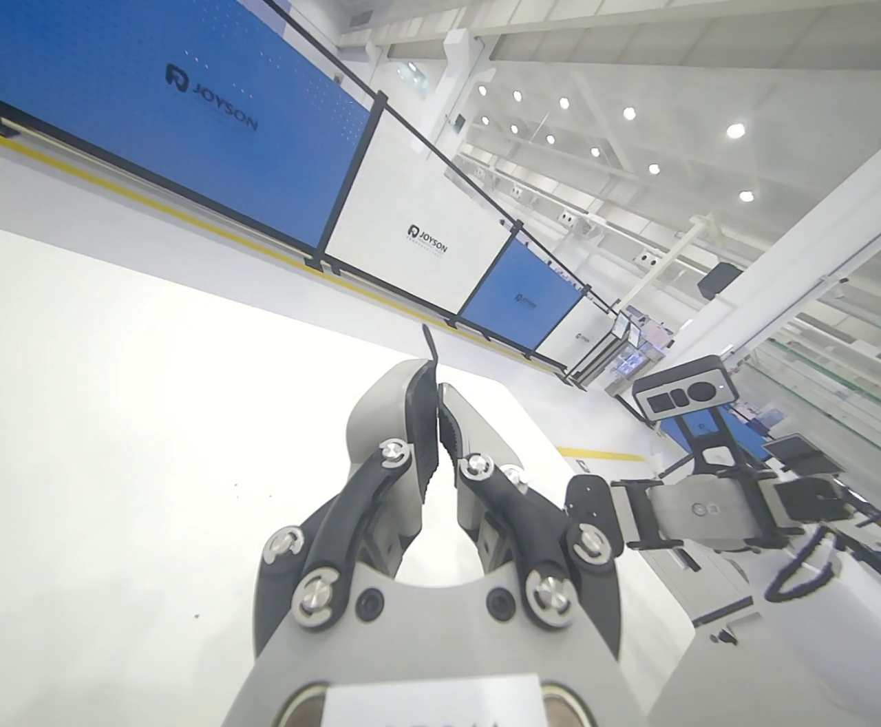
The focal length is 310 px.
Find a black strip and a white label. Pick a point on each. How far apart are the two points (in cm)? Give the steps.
Black strip: pixel (380, 99), depth ≈ 161.3 cm
White label: pixel (487, 700), depth ≈ 5.0 cm
Difference in the image plane ≈ 157.1 cm
Depth difference = 161.3 - 5.0 = 156.3 cm
Straight-line distance = sqrt(difference in the image plane^2 + depth difference^2) = sqrt(157.1^2 + 156.3^2) = 221.6 cm
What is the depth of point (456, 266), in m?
2.35
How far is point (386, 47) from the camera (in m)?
5.25
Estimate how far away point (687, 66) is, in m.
3.08
